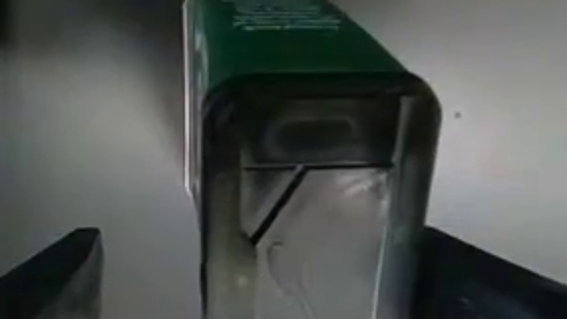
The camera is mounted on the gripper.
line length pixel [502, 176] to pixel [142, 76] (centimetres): 10
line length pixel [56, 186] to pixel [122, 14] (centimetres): 5
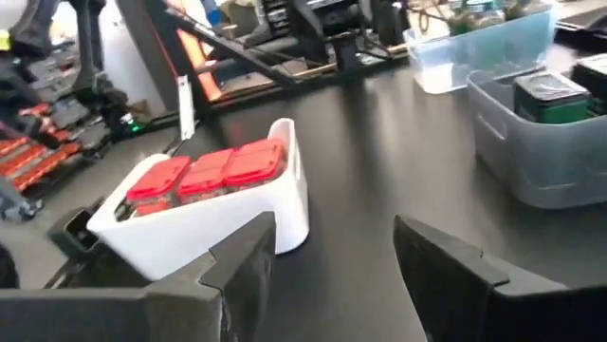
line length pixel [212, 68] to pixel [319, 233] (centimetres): 75
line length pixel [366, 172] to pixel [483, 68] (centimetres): 27
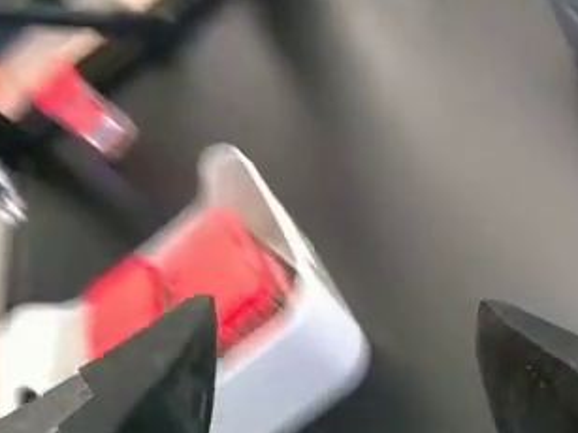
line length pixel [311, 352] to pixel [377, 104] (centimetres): 22
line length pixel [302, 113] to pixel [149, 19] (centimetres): 27
